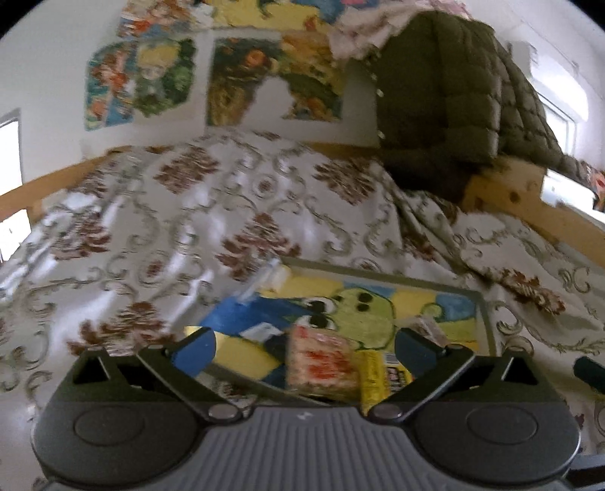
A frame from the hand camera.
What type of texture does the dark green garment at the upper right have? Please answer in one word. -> Quilted
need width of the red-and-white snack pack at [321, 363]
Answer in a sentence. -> I'd put it at 7.2cm.
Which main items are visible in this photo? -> The photo shows a tray holding several packs, a patterned cloth, a dark quilted jacket, a pink cloth, posters on a wall, an air conditioner and a black gripper.
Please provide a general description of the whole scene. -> The scene is an indoor room in which a pale cloth with brown floral and scroll motifs is spread beneath a tray decorated with a cartoon design. Several packaged items rest in the tray, and a black gripper with blue-tipped fingers is in the foreground. Behind them are a wooden rail, a dark puffy garment and colourful pictures on a white wall.
